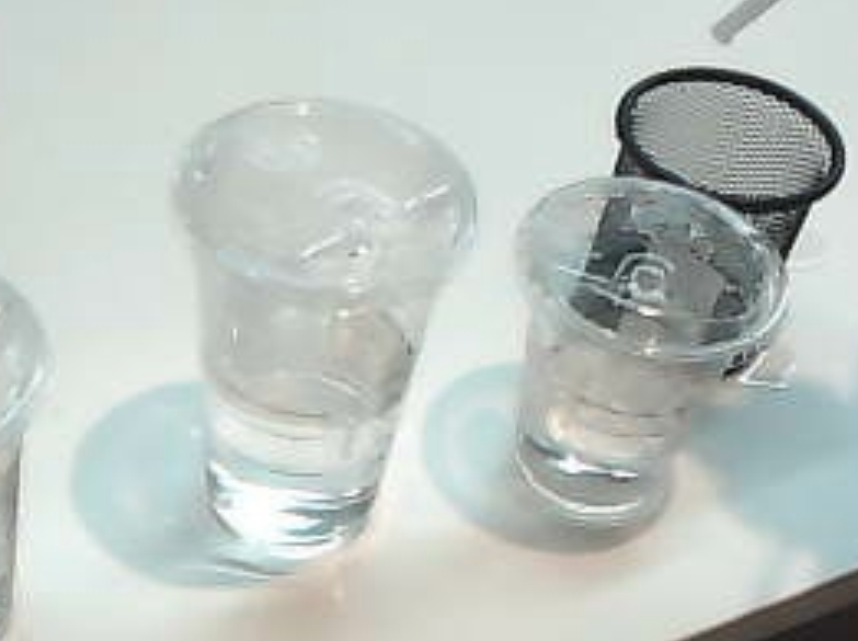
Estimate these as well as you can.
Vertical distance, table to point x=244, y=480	3.8 centimetres.
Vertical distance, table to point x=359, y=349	11.1 centimetres.
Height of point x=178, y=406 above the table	0.0 centimetres.
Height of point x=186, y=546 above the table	0.0 centimetres.
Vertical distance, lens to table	43.4 centimetres.
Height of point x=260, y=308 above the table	12.6 centimetres.
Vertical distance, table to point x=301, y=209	14.4 centimetres.
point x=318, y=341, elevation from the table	11.7 centimetres.
